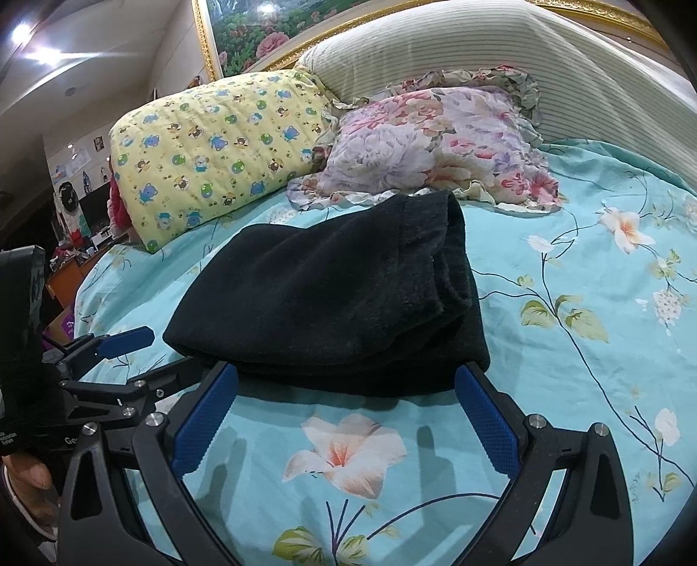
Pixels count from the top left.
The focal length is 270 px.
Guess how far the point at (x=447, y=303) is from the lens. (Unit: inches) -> roughly 4.7 inches
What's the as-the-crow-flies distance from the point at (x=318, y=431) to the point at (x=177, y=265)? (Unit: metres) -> roughly 0.383 metres
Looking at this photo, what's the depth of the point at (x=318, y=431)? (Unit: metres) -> roughly 0.147 metres
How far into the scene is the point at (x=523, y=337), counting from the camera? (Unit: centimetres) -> roughly 16.2 centimetres
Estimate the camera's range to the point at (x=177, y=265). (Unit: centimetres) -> roughly 39.0 centimetres
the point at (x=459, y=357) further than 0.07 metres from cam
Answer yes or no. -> yes
